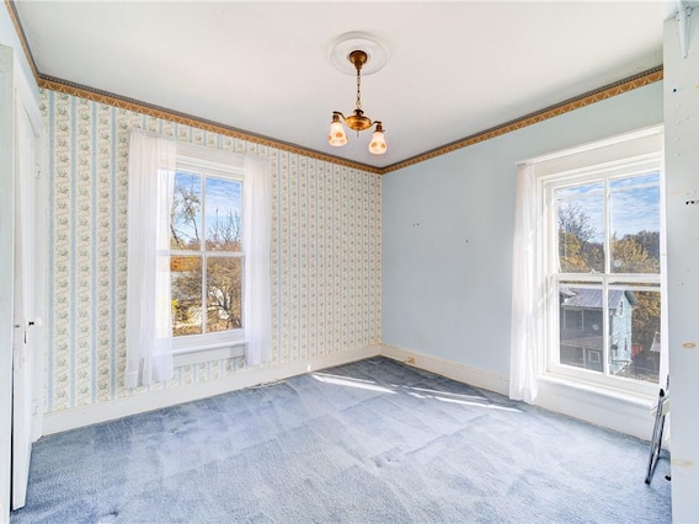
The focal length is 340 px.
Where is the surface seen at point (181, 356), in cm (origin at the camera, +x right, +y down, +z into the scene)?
(-151, 85, 316)

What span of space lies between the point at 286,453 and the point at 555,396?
7.35ft

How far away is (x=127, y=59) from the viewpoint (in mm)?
2349

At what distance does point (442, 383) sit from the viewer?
11.6ft

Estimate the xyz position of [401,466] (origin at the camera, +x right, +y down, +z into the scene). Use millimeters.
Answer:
(335, 1293, 2138)

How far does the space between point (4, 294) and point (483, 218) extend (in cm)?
348

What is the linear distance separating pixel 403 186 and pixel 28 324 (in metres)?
3.71

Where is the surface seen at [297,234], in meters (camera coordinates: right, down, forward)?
(-0.58, -0.31, 3.90)

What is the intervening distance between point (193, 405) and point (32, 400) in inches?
42.8

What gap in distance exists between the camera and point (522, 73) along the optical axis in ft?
7.69

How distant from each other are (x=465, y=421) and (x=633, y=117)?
8.55ft

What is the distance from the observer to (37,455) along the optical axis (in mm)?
2347

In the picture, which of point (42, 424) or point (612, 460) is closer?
point (612, 460)

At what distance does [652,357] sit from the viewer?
2.40m

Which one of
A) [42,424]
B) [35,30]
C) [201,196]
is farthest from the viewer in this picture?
[201,196]

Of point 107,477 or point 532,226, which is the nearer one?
point 107,477

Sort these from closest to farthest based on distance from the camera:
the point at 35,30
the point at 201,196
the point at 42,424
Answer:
the point at 35,30 < the point at 42,424 < the point at 201,196

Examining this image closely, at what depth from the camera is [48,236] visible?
103 inches

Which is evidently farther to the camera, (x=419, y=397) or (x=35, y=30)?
(x=419, y=397)

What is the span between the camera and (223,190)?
11.6ft

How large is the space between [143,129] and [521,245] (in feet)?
11.2

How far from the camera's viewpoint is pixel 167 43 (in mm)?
2163

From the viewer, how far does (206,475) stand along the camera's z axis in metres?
2.12
